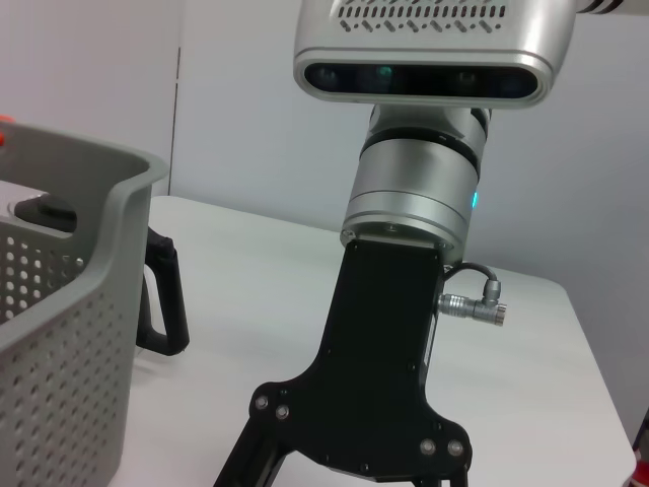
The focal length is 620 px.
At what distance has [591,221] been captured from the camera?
823mm

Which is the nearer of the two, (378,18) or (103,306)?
(378,18)

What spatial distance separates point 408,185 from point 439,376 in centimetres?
33.7

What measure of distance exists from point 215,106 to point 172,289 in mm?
476

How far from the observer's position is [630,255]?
0.826 meters

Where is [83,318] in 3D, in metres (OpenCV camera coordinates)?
(-0.104, 0.032, 0.277)

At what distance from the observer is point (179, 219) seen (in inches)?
32.46

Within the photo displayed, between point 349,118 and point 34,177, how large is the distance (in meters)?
0.536

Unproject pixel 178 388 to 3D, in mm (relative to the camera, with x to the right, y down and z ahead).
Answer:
(-105, 107, 470)

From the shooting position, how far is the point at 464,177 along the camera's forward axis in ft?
0.855

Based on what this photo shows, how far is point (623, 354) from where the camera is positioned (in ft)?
2.848

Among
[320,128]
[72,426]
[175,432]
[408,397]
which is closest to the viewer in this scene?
[408,397]

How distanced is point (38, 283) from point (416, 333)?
0.259 metres

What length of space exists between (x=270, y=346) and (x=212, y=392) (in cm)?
8.9

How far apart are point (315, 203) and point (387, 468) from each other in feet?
2.250

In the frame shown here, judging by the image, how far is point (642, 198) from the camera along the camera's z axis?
80.3 cm

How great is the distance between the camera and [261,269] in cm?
70.9

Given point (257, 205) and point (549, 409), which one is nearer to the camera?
point (549, 409)

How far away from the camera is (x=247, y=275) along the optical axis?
0.688m

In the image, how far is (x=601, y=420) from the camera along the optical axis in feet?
1.725

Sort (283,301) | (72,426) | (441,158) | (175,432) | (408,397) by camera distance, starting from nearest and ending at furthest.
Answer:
(408,397), (441,158), (72,426), (175,432), (283,301)

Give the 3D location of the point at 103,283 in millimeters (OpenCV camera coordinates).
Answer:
(-98, 17, 286)

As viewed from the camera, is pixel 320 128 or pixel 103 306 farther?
pixel 320 128
